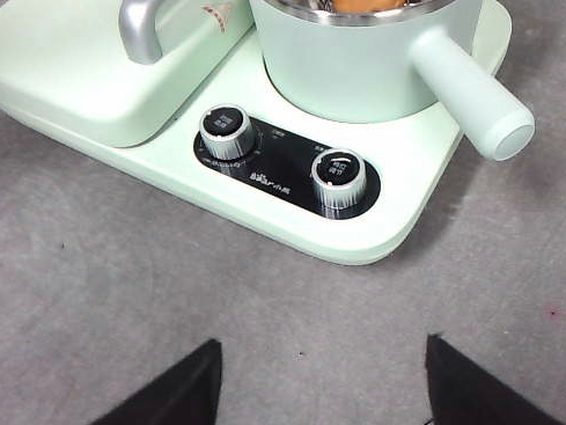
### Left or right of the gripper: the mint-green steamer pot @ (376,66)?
right

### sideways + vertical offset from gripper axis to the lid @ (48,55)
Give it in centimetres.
Go 19.2 centimetres left and 5.3 centimetres up.

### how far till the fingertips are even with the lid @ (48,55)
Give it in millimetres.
Approx. 285 millimetres.

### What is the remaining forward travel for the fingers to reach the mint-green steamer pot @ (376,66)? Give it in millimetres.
About 224 millimetres.

